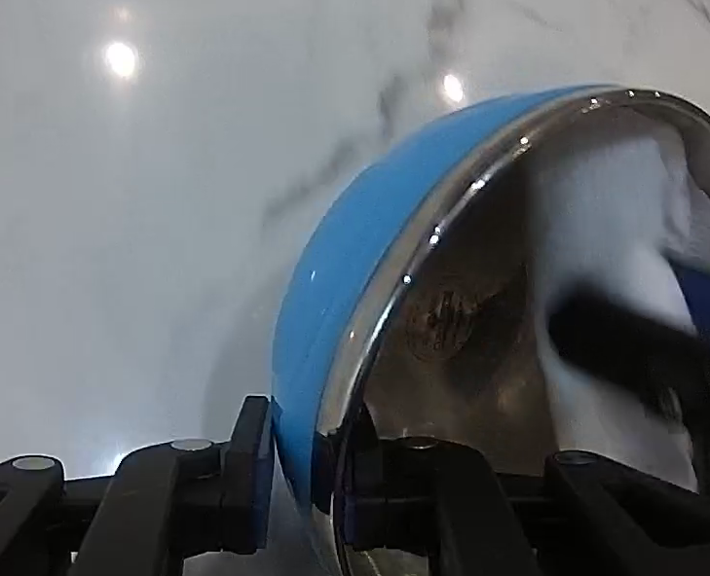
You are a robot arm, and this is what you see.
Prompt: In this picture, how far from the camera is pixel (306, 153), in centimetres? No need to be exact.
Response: 23

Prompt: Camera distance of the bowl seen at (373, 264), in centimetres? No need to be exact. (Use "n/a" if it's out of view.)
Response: 11

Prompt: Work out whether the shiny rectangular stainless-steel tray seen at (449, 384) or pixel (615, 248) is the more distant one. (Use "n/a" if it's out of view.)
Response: n/a

